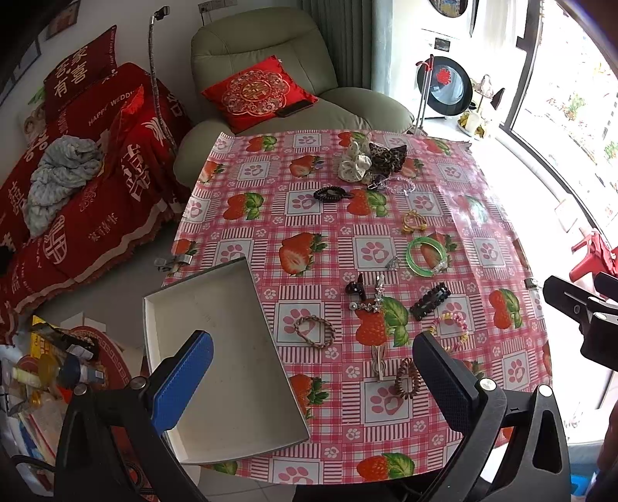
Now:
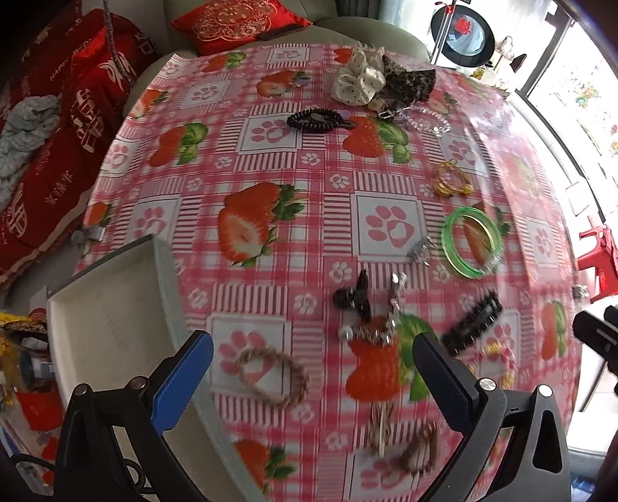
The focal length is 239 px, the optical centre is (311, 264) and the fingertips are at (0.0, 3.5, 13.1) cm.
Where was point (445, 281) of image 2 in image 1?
[408, 279]
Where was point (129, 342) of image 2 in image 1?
[219, 322]
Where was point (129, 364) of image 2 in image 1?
[219, 336]
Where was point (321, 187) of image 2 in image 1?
[336, 234]
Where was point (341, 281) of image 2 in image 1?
[349, 281]
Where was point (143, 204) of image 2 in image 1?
[225, 242]
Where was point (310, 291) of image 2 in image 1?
[333, 287]
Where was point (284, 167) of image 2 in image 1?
[315, 223]
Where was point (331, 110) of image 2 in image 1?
[339, 187]
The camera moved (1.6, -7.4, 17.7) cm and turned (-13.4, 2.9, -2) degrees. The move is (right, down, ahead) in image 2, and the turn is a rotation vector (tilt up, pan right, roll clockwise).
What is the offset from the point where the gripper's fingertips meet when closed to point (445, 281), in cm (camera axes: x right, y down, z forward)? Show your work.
Same point in image 1: (408, 279)
Lens distortion: large, but it has little effect on this depth
Corrected for the turn = (408, 279) rotated by (13.4, -2.9, 2) degrees = (396, 226)
Parallax in y = 226 - 281 = -55 px
Pixels from centre = 226 - 264 = -38 px
Depth = (focal length * move down - pixels from centre * move ahead) / parallax = (239 * (-7.4) - (-38) * 17.7) / (-55) = (-1768.6 - (-672.6)) / (-55) = -1096 / (-55) = 19.9 cm
Right of the camera ~ 12.5 cm
Down from the camera ~ 1.7 cm
Offset = (right, down, depth) - fingertips = (12.5, 1.7, 19.9) - (0.0, 3.5, 13.1) = (12.5, -1.8, 6.8) cm
Would the fingertips close on that exact spot? no
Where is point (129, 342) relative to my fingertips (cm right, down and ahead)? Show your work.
Same point in image 1: (219, 322)
Lens distortion: too large to triangulate
Depth ~ 17.6 cm
Right of the camera ~ -18.1 cm
Down from the camera ~ 7.8 cm
Offset = (right, down, depth) - fingertips = (-18.1, 7.8, 17.6) - (0.0, 3.5, 13.1) = (-18.1, 4.3, 4.5) cm
Would the fingertips close on that exact spot? no
